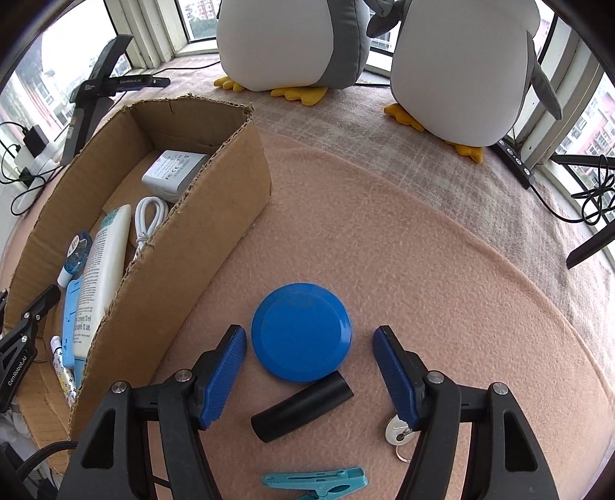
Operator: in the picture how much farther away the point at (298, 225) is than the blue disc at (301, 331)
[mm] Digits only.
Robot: 34
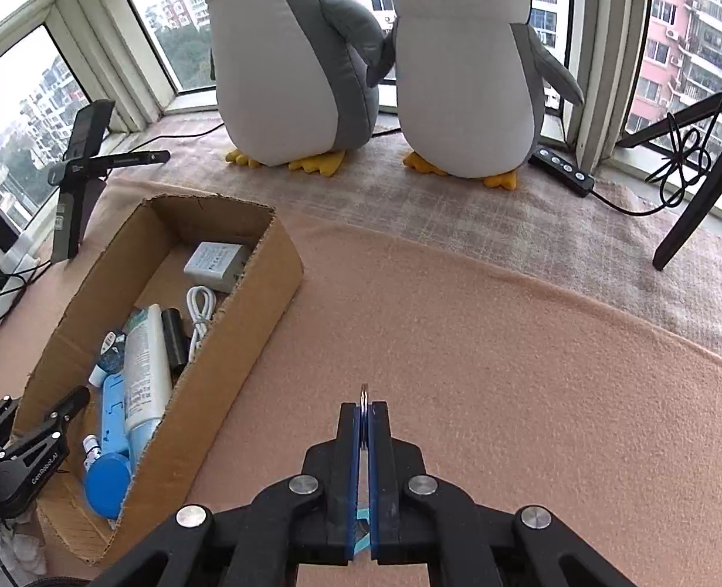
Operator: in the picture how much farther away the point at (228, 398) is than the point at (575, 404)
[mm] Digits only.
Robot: 31
